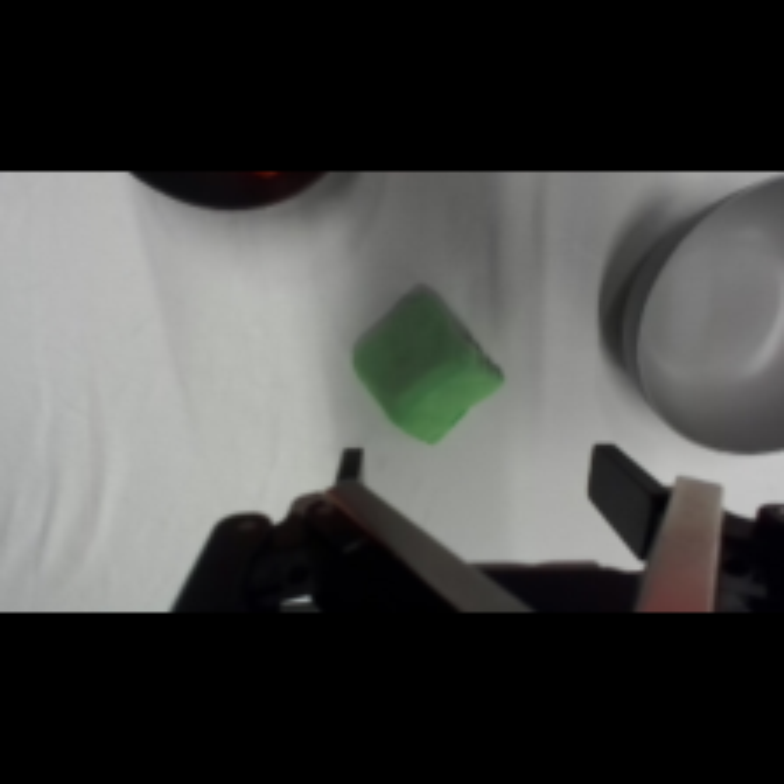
narrower than 40 mm, the green triangle near column 425, row 365?
[a] No
[b] Yes
Answer: [a]
what depth is the green triangle near column 425, row 365 at
[a] 200 mm
[b] 292 mm
Answer: [b]
Next, the distance between the green triangle near column 425, row 365 and the grey bowl near column 708, row 316.
[a] 1015 mm
[b] 217 mm
[c] 363 mm
[d] 607 mm
Answer: [b]
